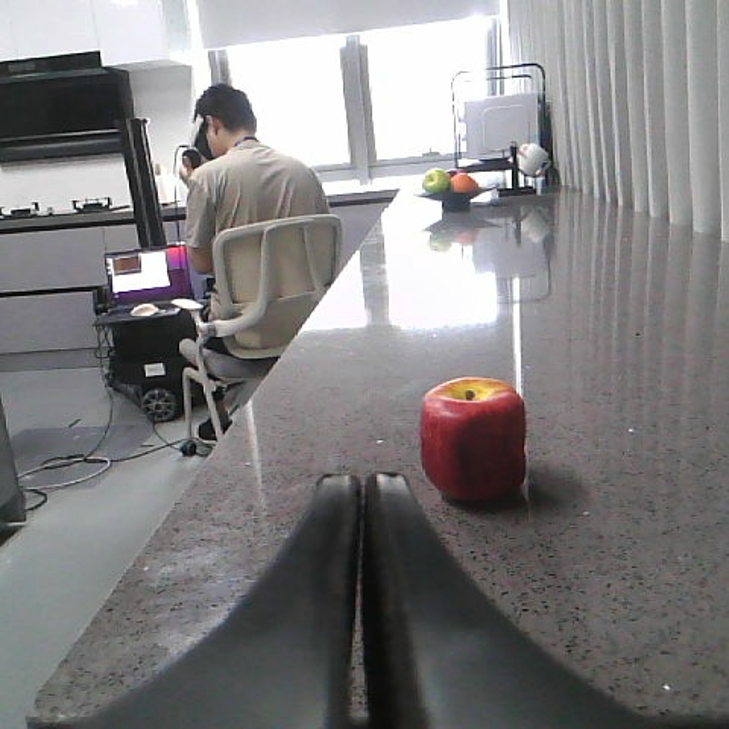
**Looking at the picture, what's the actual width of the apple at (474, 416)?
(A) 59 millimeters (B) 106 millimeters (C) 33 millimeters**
(A)

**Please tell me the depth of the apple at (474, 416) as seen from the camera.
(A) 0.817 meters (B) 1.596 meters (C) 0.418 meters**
(C)

